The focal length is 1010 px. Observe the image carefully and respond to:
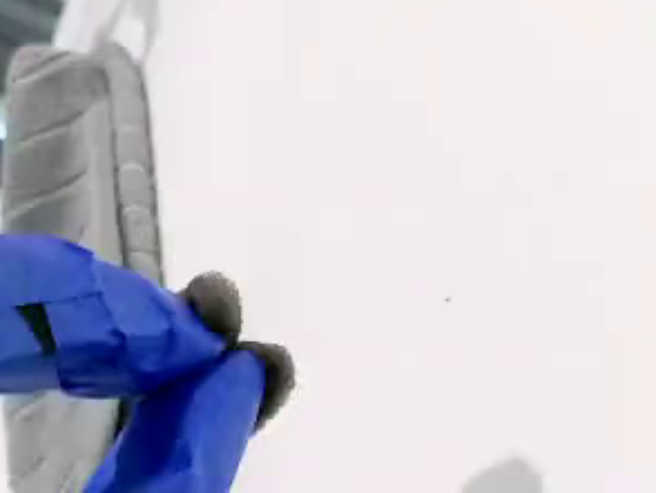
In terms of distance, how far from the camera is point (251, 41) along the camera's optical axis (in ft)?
1.008

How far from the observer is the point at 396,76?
0.706 ft

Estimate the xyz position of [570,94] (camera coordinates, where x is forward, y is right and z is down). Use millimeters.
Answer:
(160, 38, -24)

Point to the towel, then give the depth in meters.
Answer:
(63, 150), 0.372 meters

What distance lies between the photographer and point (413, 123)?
0.203 meters

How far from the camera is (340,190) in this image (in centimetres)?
22.5

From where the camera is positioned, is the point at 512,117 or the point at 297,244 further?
the point at 297,244

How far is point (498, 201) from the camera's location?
0.557ft

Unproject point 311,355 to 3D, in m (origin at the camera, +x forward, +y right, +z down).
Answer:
(0.218, -0.004, 0.024)

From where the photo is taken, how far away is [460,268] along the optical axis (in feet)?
0.574

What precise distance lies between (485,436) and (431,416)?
16 mm

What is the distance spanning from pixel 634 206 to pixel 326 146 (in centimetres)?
10.8

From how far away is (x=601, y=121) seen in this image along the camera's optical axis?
0.497ft

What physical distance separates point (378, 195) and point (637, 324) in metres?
0.083

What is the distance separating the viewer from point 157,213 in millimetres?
352

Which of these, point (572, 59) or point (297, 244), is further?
point (297, 244)

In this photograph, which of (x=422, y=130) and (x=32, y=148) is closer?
(x=422, y=130)

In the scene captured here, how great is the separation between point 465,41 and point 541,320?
6.5 cm
